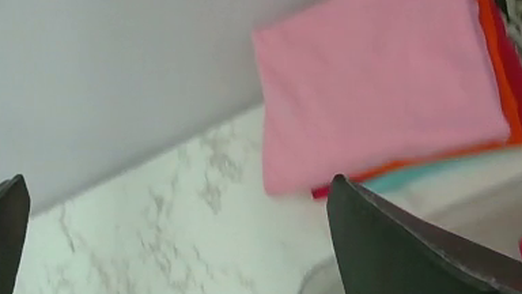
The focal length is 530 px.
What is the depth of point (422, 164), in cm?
49.6
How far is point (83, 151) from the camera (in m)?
0.77
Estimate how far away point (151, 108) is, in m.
0.72
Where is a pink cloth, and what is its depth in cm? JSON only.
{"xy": [378, 76], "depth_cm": 52.9}
